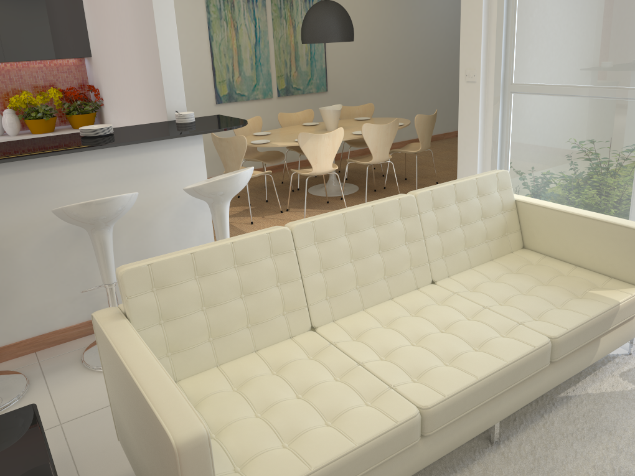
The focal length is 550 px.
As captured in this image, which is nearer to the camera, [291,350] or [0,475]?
[0,475]

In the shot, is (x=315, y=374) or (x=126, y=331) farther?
(x=315, y=374)

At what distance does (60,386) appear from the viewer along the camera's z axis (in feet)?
10.1

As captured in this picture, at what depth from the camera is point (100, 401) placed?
115 inches

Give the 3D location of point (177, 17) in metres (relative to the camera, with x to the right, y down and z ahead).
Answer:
(-1.66, -2.60, 6.36)

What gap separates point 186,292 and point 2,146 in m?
1.96

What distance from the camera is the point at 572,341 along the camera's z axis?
2522 mm

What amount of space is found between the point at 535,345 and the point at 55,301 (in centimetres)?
275

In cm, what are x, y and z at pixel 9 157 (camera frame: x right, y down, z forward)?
(-169, -44, 301)

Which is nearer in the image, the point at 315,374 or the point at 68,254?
the point at 315,374

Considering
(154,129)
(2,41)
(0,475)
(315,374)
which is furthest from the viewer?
(2,41)

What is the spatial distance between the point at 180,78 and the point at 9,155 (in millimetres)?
1450

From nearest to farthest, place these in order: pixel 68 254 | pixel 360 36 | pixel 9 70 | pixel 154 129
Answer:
1. pixel 68 254
2. pixel 154 129
3. pixel 9 70
4. pixel 360 36

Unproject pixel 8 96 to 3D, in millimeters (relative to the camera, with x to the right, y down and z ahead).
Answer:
(-3203, -1470, 5637)

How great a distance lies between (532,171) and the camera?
498 centimetres

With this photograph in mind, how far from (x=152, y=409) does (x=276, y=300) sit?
0.94 meters

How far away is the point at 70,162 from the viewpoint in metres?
3.25

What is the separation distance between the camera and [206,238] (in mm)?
3890

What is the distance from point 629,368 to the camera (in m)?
2.92

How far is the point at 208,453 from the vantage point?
1561mm

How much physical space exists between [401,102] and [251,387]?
716 centimetres

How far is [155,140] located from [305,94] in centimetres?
452

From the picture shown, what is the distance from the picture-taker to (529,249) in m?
3.38
